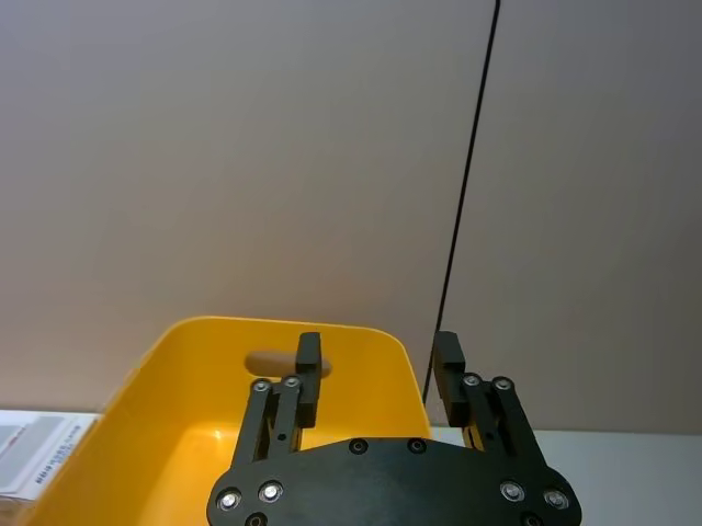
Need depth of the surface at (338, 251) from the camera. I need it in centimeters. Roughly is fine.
38 cm
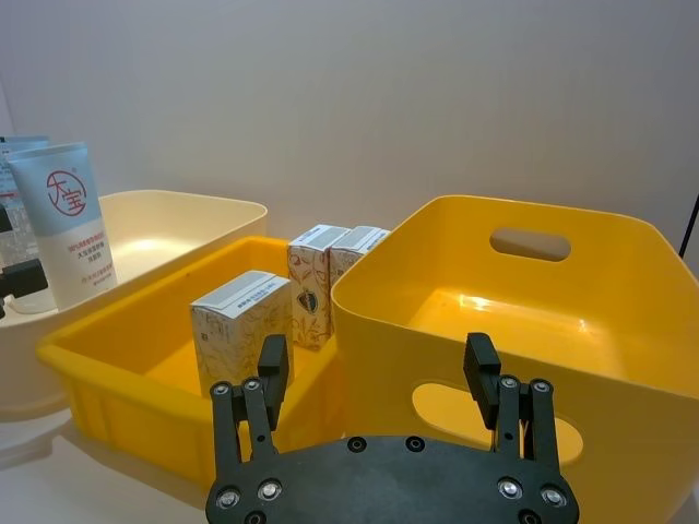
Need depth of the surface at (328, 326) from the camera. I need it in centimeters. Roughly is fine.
37 cm
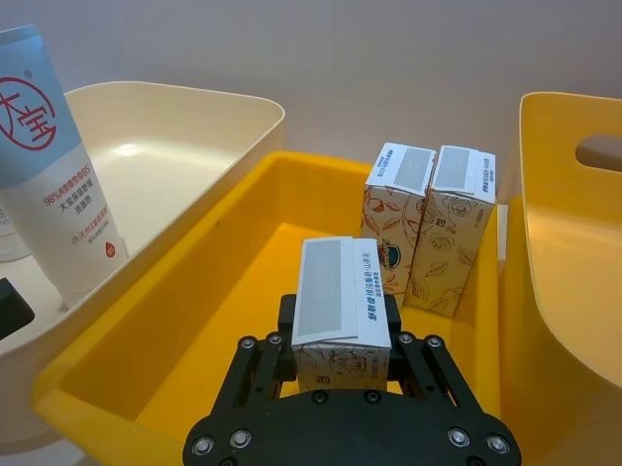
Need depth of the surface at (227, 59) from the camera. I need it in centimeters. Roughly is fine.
42 cm
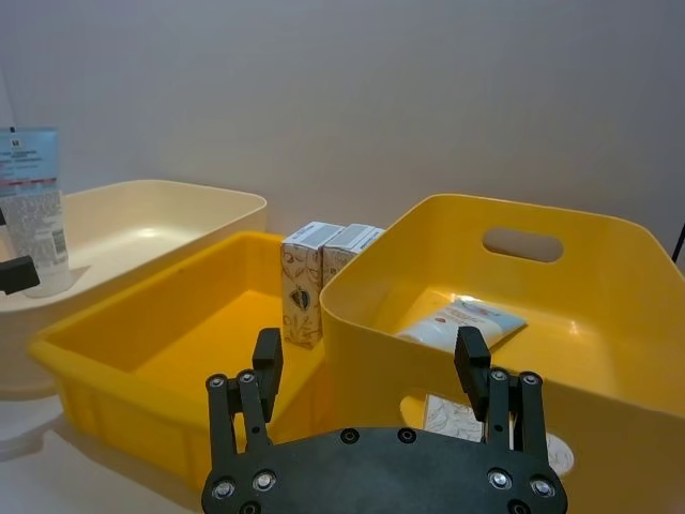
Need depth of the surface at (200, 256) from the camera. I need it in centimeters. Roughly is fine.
40 cm
